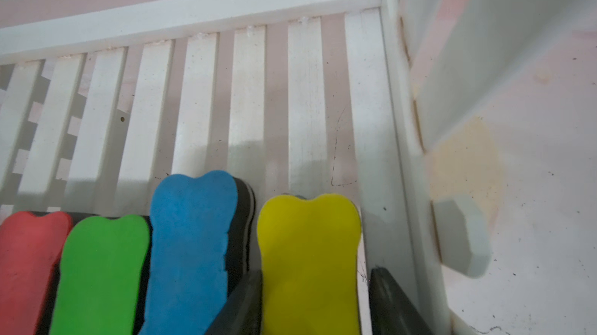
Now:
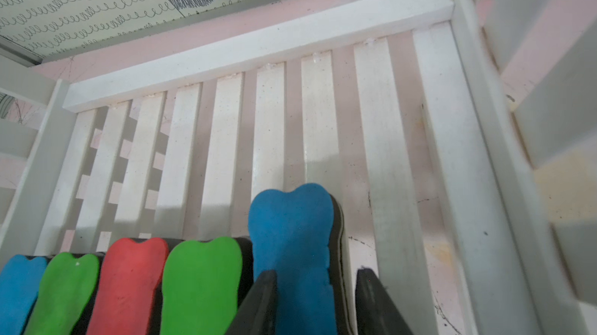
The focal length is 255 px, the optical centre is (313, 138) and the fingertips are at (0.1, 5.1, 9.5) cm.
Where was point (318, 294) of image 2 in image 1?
[212, 280]
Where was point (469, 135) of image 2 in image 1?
[382, 119]
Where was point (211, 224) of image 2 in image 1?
[128, 198]
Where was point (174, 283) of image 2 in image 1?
[74, 259]
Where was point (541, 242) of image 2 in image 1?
[420, 217]
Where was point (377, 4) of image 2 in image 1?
out of view
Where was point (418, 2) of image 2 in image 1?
out of view
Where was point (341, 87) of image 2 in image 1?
[272, 64]
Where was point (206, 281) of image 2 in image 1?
[109, 257]
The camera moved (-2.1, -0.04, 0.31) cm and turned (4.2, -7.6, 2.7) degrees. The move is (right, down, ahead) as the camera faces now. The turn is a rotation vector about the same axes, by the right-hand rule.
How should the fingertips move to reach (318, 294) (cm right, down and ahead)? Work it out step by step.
Match in image 1: (212, 280)
Lens distortion: small
Corrected for the turn = (212, 280) rotated by (-4.2, 7.6, -2.7) degrees = (253, 303)
Parallax in x = 253 - 318 = -65 px
Pixels from centre = 253 - 313 = -60 px
Depth = (focal length · move right - pixels from centre · move ahead) / parallax = (255 · (-2.1) - (-60) · 0.31) / (-65) = (-535.5 - (-18.6)) / (-65) = -516.9 / (-65) = 8.0 cm
Right of the camera ≈ 0.1 cm
Down from the camera ≈ 4.6 cm
Offset = (right, down, depth) - fingertips = (0.1, 4.6, 8.0) - (0.1, 5.1, 9.5) = (0.0, -0.5, -1.5) cm
Between the fingers? maybe
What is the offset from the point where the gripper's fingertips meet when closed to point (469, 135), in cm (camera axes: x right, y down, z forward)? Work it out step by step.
Match in image 1: (382, 119)
Lens distortion: small
Corrected for the turn = (382, 119) rotated by (-4.2, 7.6, -2.7) degrees = (419, 133)
Parallax in x = 419 - 469 = -50 px
Pixels from centre = 419 - 313 = 106 px
Depth = (focal length · move right - pixels from centre · move ahead) / parallax = (255 · (-2.1) - 106 · 0.31) / (-50) = (-535.5 - 32.86) / (-50) = -568.36 / (-50) = 11.4 cm
Right of the camera = (x - centre x) · depth / focal length = (469 - 313) · 11.4 / 255 = 7.0 cm
Down from the camera = (y - centre y) · depth / focal length = (135 - 138) · 11.4 / 255 = -0.1 cm
Offset = (right, down, depth) - fingertips = (7.0, -0.1, 11.4) - (0.1, 5.1, 9.5) = (6.9, -5.2, 1.9) cm
Between the fingers? no
